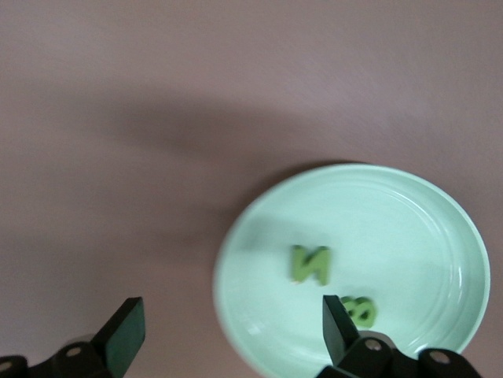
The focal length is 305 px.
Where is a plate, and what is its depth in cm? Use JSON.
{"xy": [408, 235], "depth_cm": 23.4}
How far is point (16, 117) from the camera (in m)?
0.24
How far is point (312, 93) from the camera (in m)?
0.22
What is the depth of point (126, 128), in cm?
23.2
